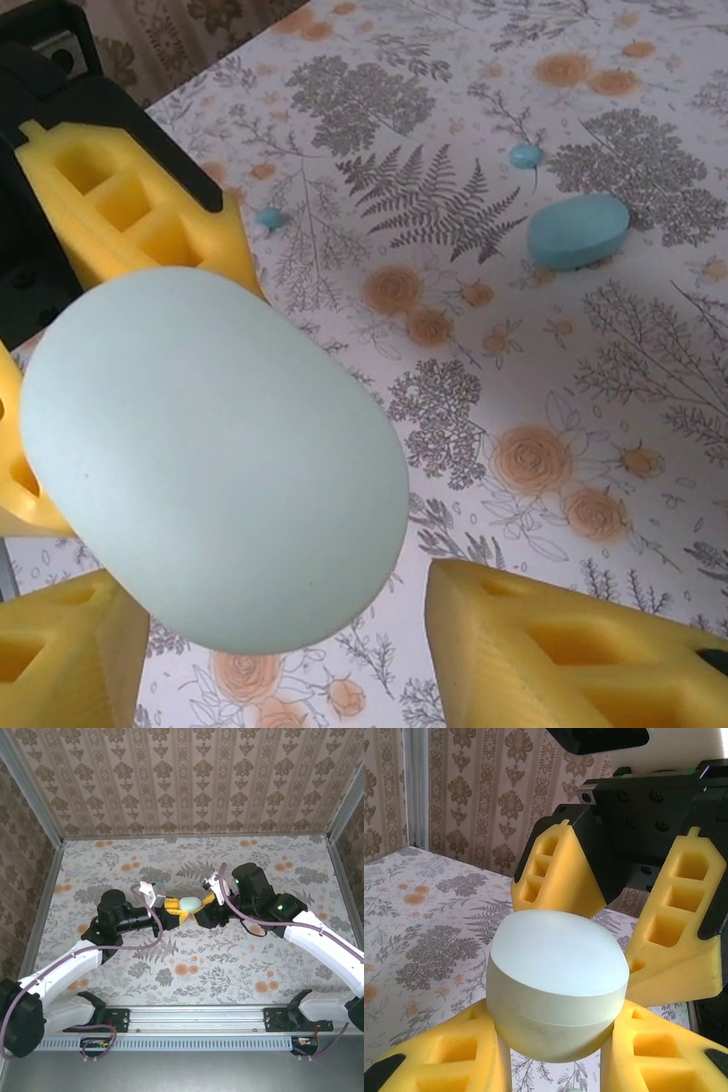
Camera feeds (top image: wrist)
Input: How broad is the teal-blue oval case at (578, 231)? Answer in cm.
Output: 4.4 centimetres
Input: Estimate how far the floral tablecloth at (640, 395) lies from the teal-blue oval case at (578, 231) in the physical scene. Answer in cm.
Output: 10.7 centimetres
